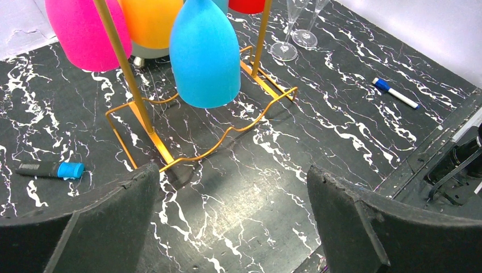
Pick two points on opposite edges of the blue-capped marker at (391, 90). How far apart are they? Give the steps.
Physical span ≈ 11.1 cm
Endpoints: (374, 79), (417, 108)
Span in pixels = √((417 − 374)² + (108 − 79)²) = 52 px
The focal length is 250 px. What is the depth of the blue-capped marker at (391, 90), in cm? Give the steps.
Distance = focal length × physical span / span in pixels = 250 × 11.1 / 52 = 53.4 cm
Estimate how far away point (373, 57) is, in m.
0.625
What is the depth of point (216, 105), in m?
0.292
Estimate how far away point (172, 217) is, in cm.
39.1
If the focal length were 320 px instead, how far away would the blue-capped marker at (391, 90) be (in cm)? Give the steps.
Distance = focal length × physical span / span in pixels = 320 × 11.1 / 52 = 68.3 cm
